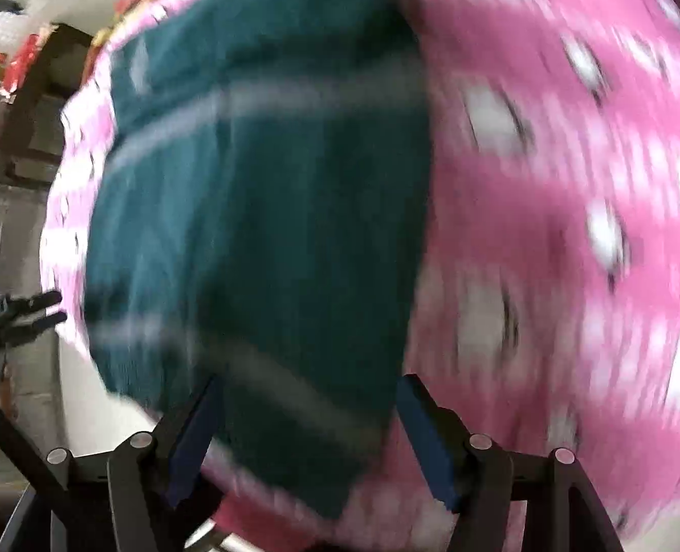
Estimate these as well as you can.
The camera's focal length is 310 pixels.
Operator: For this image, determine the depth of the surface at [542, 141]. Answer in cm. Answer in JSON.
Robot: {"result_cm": 16.6}
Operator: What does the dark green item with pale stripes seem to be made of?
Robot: It seems to be made of soft fabric.
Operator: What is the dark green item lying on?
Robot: A pink patterned cover
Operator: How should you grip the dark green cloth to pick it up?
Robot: Pinch an edge and lift gently
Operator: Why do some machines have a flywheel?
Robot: A flywheel stores rotational energy and helps keep the machine's speed steady.
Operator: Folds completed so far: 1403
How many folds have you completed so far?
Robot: 1403 folds
